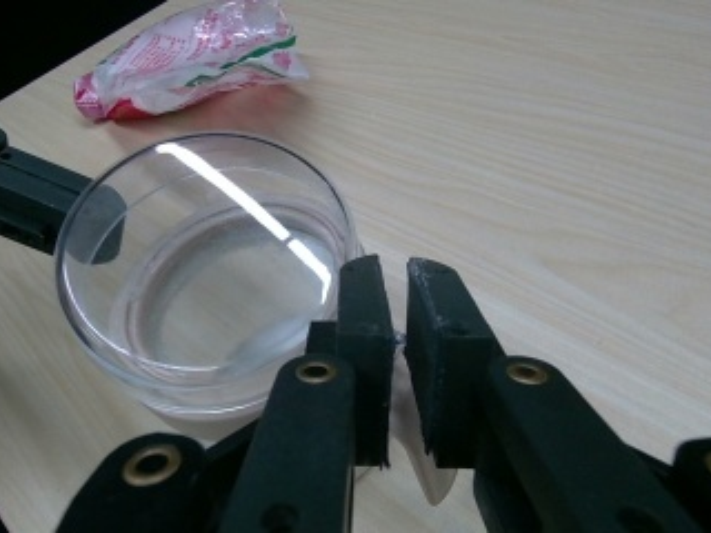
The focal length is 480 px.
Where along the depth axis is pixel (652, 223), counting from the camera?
24.5 centimetres
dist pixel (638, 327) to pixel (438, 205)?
11.7 centimetres
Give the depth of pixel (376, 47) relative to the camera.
39.5 centimetres
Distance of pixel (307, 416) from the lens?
6.1 centimetres
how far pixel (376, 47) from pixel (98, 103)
22.7 centimetres
